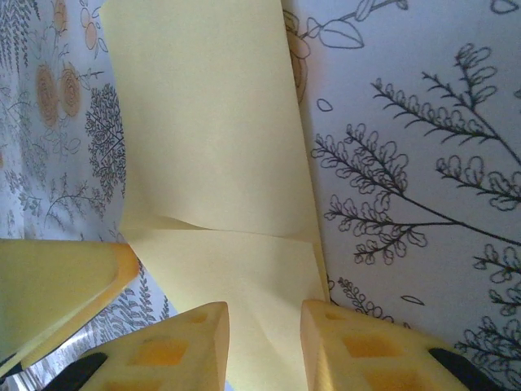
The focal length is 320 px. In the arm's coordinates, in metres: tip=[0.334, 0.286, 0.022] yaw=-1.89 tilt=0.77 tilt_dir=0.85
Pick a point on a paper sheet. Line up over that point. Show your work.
Paper sheet: at (220, 213)
Going straight down, the gripper lands at: (282, 306)
Error right in the picture ≈ -0.025 m
Error up in the picture ≈ 0.027 m
Picture right, in the arm's axes = (cos(yaw), sin(yaw)) = (cos(-1.89), sin(-1.89)) = (-0.314, -0.949)
Picture up, in the arm's axes = (-sin(yaw), cos(yaw)) = (0.949, -0.314)
Move = error right × picture right + error up × picture up = -0.025 × (-0.314, -0.949) + 0.027 × (0.949, -0.314) = (0.033, 0.015) m
Target = tip + move = (0.334, 0.286) + (0.033, 0.015) = (0.367, 0.301) m
Distance to move = √(0.033² + 0.015²) = 0.036 m
Already lined up (within 0.02 m)? 0.036 ≥ 0.02, so no
